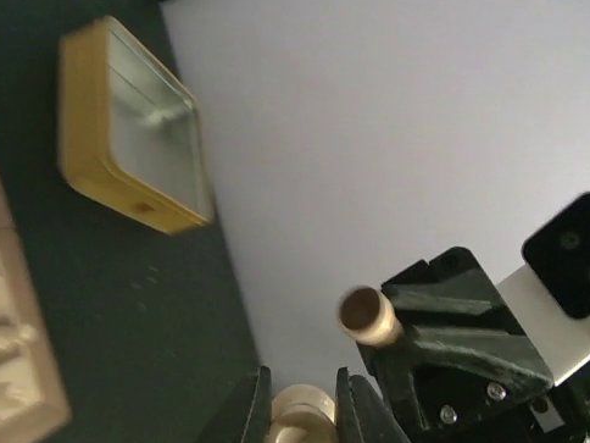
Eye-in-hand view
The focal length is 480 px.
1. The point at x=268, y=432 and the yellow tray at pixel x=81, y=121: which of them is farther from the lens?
the yellow tray at pixel x=81, y=121
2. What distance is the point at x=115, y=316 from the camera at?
~45.7 centimetres
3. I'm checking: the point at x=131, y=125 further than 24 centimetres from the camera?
yep
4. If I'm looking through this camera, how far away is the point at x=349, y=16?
~74.9 centimetres
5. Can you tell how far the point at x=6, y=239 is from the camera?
~33.5 centimetres
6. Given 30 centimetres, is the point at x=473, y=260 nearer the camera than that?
yep
